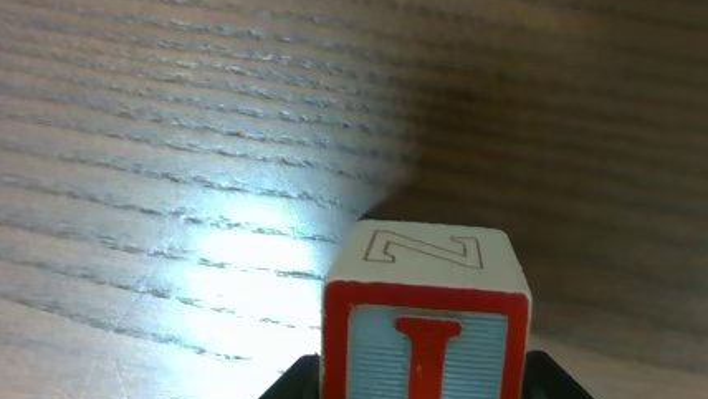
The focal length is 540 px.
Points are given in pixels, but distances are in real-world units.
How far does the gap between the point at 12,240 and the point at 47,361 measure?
28 mm

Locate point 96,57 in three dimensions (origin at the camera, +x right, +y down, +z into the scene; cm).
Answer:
(-4.8, -2.7, 10.7)

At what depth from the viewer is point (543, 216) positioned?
10.1cm

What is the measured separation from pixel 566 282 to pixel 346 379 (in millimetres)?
50

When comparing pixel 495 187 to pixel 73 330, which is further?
pixel 73 330

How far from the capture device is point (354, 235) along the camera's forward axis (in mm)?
97

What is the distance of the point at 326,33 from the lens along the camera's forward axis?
9.9 cm

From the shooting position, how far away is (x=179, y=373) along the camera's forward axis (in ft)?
0.395

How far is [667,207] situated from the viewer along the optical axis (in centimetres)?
9.7

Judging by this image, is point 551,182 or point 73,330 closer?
point 551,182

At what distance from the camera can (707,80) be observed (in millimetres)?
91

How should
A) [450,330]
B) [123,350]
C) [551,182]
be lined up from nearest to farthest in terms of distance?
[450,330] < [551,182] < [123,350]

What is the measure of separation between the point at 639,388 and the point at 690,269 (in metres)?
0.028

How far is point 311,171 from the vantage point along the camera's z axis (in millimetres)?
106

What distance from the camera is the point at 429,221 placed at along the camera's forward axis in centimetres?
10.5

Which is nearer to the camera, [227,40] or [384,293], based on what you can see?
[384,293]

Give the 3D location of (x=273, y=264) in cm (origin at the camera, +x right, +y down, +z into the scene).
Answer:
(-1.6, 1.3, 11.1)

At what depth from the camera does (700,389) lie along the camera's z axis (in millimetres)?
104

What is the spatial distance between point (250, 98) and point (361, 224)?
0.104ft

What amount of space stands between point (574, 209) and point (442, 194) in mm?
26

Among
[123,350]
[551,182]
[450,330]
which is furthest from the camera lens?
[123,350]

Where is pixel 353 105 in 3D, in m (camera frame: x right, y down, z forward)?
(0.000, -0.018, 0.101)
